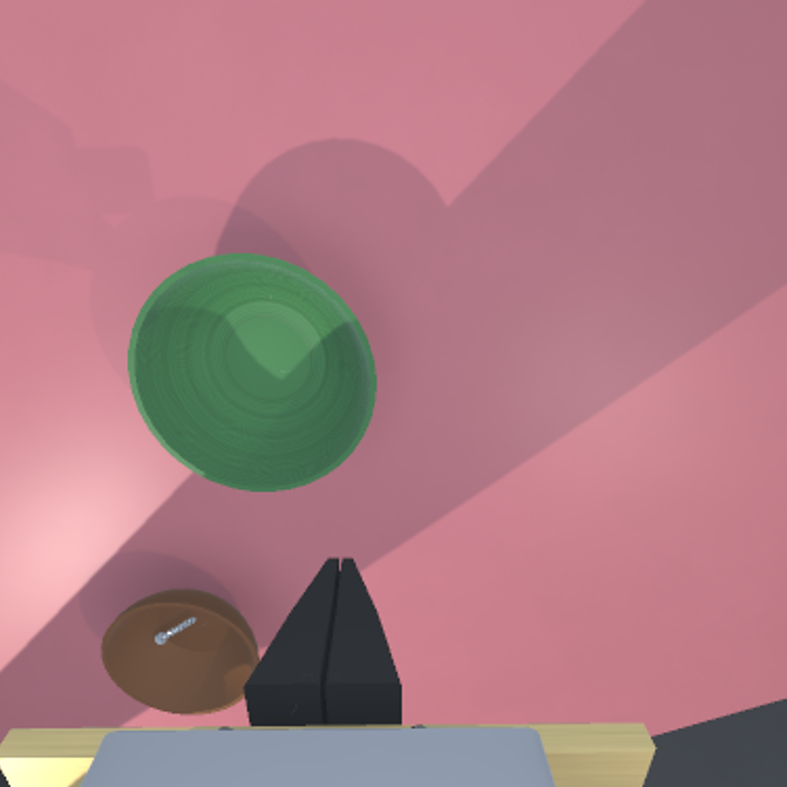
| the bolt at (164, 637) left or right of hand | left |
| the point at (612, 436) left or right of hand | right |
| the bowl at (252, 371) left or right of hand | left |
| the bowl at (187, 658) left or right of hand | left |
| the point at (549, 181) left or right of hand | right |
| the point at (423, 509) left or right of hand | right |
